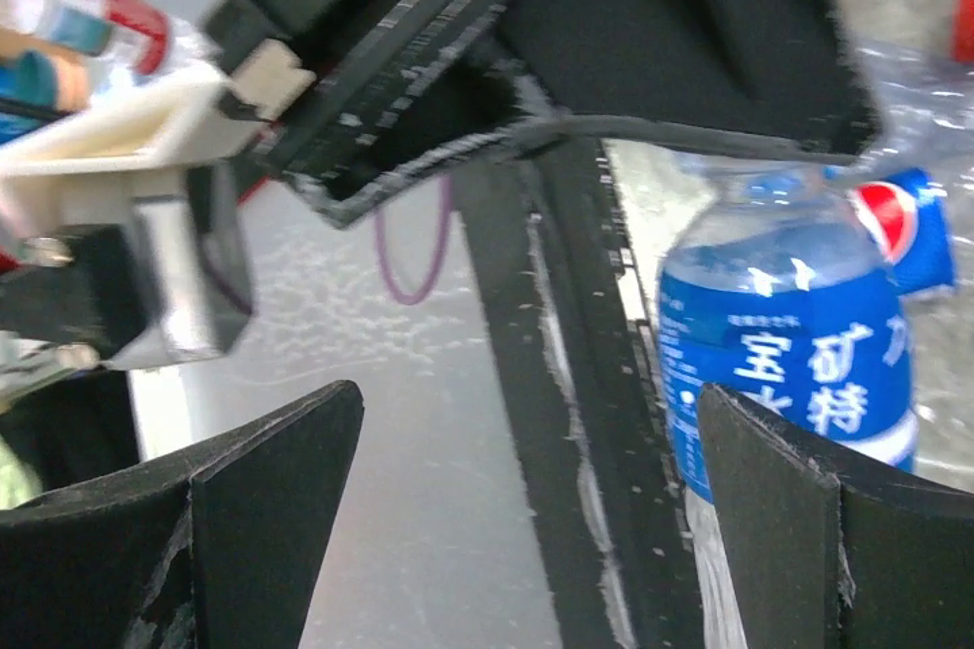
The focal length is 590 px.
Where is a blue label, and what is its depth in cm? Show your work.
Position in the image: (897, 203)
Opposite edges: (890, 178), (925, 291)
Size in pixels = √((925 - 890)² + (291 - 178)²) = 118 px
Real size ≈ 5.7 cm
Depth = focal length × real size / size in pixels = 590 × 5.7 / 118 = 28.5 cm
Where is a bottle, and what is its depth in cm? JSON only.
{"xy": [782, 318], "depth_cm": 13.2}
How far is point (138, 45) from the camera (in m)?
0.537
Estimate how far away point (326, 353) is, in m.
0.508
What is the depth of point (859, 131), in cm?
12.9
